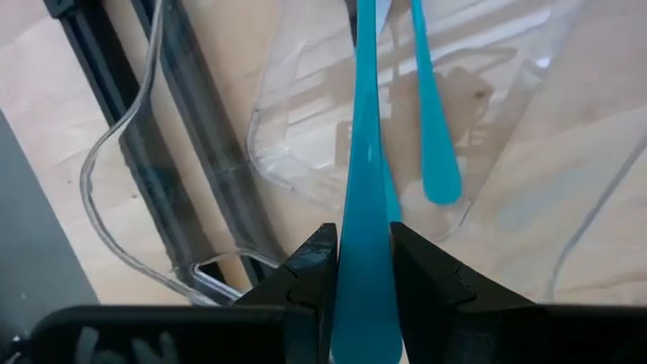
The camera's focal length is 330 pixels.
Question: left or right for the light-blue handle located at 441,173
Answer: Right

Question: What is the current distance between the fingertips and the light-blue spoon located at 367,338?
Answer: 3.1 cm

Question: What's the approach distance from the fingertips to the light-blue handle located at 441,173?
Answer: 8.4 cm

